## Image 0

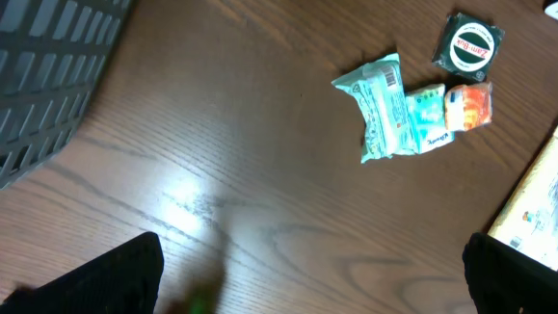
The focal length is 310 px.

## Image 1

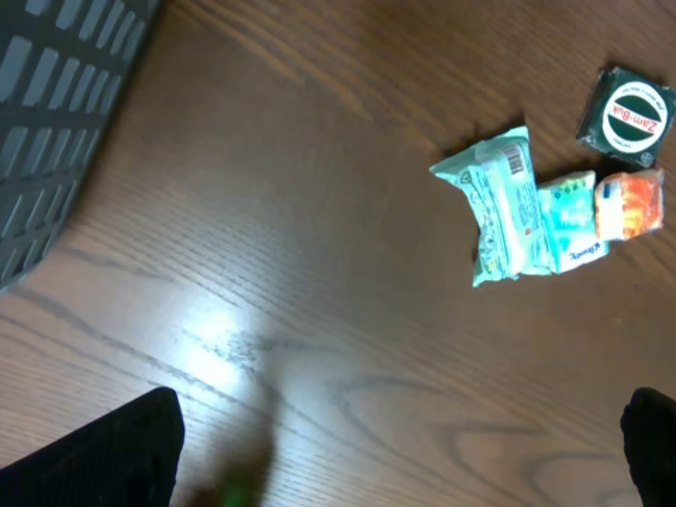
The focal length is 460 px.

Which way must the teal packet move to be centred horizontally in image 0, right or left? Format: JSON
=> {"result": "left"}
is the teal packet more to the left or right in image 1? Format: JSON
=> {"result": "right"}
